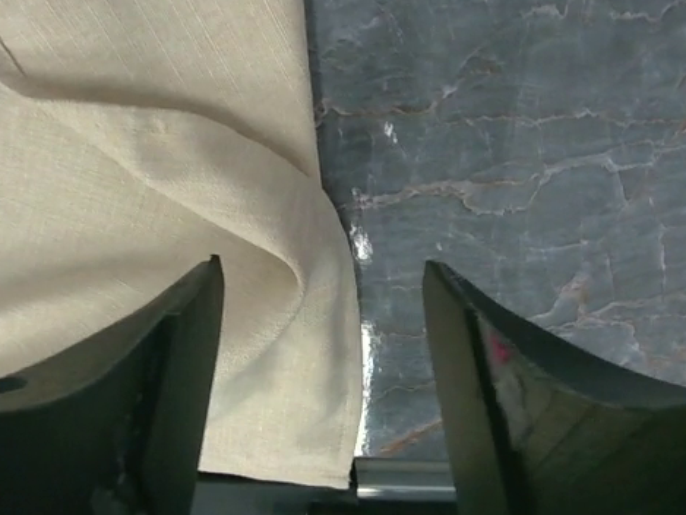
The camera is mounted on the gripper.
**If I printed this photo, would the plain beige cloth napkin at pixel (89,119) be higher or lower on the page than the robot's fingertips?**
higher

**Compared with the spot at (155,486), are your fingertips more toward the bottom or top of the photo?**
top

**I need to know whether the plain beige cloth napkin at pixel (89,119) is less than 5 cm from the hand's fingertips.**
no

